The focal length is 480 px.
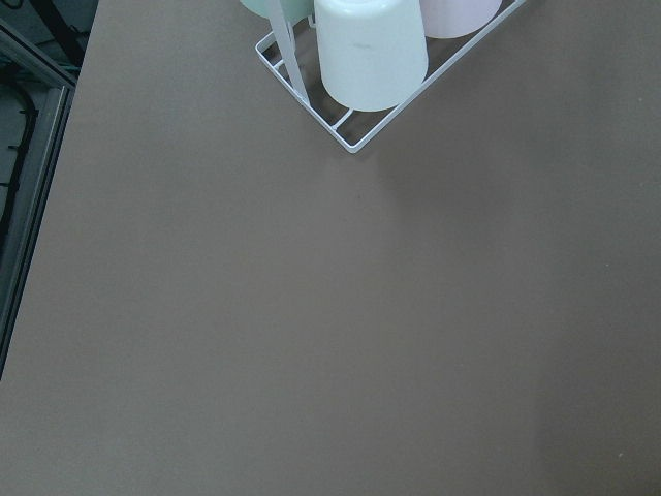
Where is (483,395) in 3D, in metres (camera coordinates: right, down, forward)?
(0.121, 0.114, 0.380)

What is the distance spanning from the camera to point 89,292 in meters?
0.421

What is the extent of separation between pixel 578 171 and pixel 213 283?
0.322 meters

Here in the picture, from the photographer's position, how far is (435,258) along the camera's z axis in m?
0.399

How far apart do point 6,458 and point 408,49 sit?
0.456 metres

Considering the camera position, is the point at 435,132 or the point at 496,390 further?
the point at 435,132

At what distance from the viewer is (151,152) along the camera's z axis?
43.5 centimetres

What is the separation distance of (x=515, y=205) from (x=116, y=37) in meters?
0.398

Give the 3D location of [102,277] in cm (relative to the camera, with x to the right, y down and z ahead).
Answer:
(-20.0, 2.3, 42.2)

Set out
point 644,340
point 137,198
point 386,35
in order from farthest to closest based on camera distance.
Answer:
point 137,198 → point 644,340 → point 386,35

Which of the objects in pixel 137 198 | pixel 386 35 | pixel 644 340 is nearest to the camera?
pixel 386 35

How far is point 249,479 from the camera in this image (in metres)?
0.386

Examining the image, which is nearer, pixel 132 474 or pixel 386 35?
pixel 386 35

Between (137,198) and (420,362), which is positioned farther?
(137,198)

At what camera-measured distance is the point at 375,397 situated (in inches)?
15.23

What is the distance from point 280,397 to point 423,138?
24.9cm

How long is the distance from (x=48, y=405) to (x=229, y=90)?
31.8cm

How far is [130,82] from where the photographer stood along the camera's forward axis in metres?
0.447

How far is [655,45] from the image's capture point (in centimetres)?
40.9

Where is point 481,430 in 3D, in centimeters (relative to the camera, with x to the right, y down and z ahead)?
(11.8, 14.1, 37.6)

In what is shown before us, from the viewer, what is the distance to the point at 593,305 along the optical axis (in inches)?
15.04

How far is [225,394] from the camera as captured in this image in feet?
1.306

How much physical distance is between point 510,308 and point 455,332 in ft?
0.157
